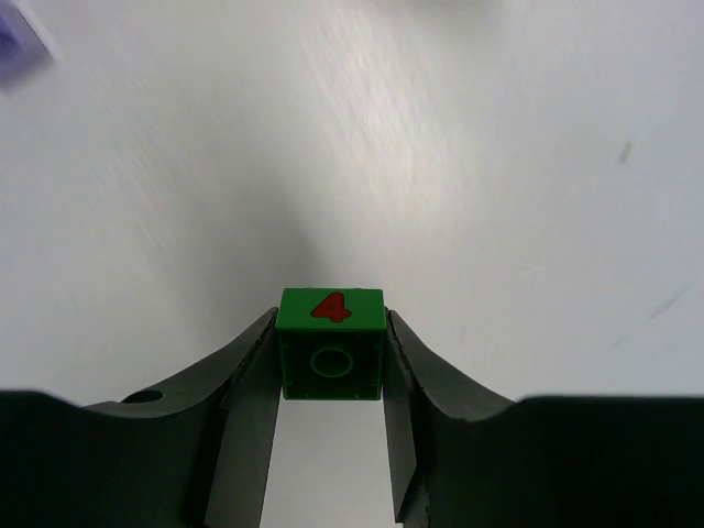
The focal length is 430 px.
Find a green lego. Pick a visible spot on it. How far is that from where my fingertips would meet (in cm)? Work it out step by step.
Where the fingertips would meet: pixel (334, 318), depth ≈ 14.9 cm
Green lego: pixel (331, 330), depth ≈ 12.0 cm
Forward = object depth − fingertip depth = 12.0 − 14.9 = -2.9 cm
Right of the fingertips ≈ 0.1 cm
Down from the fingertips ≈ 0.0 cm
Total distance = √(forward² + right² + down²) = √((-2.9)² + 0.1² + 0.0²) = 2.9 cm
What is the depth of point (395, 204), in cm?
25.9
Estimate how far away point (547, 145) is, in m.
0.25
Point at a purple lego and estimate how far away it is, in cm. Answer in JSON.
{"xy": [23, 50], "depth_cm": 22.9}
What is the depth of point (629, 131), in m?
0.25
